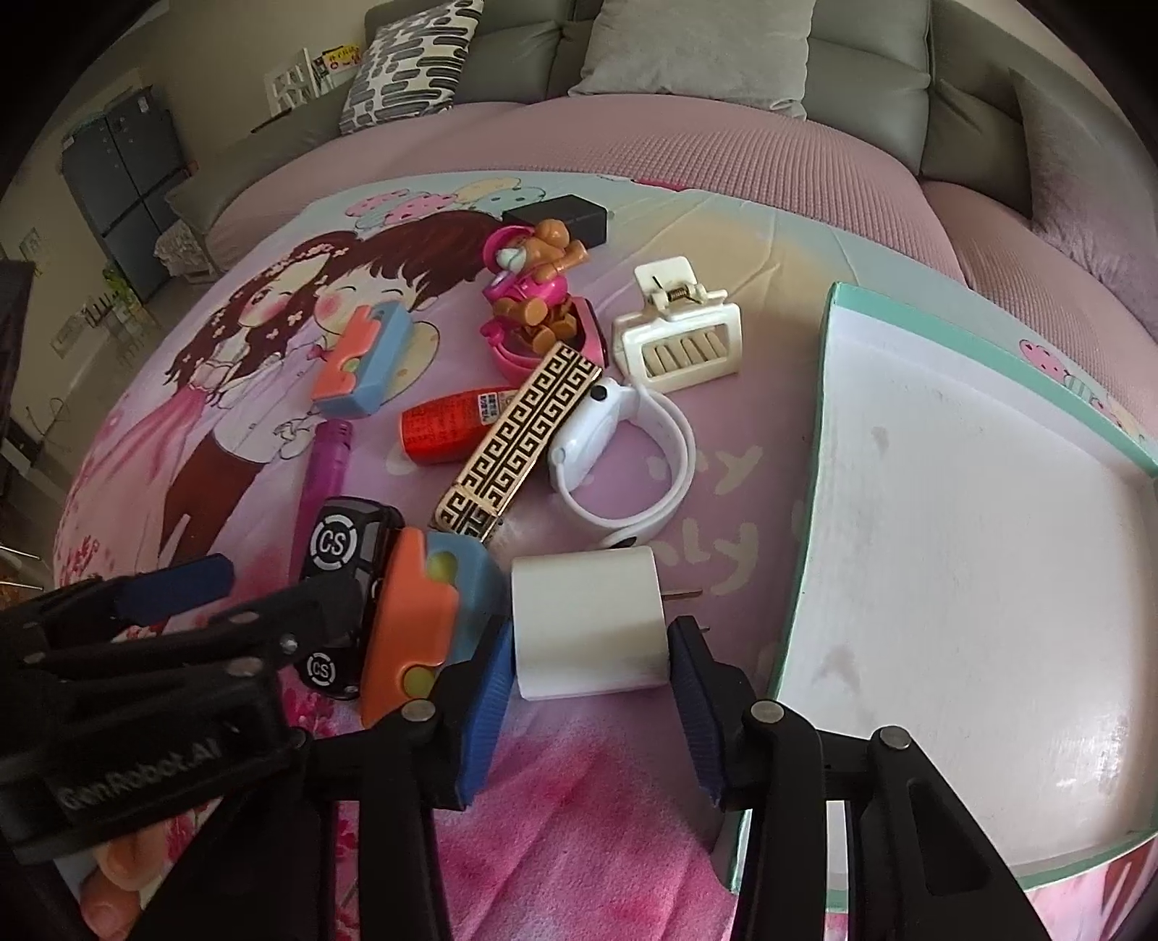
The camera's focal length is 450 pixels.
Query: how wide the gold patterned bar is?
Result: Around 0.019 metres
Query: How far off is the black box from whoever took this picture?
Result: Around 0.218 metres
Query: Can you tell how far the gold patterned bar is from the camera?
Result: Around 0.147 metres
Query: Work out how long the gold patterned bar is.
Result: Around 0.077 metres
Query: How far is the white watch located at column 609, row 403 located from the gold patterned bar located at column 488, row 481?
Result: Around 0.048 metres
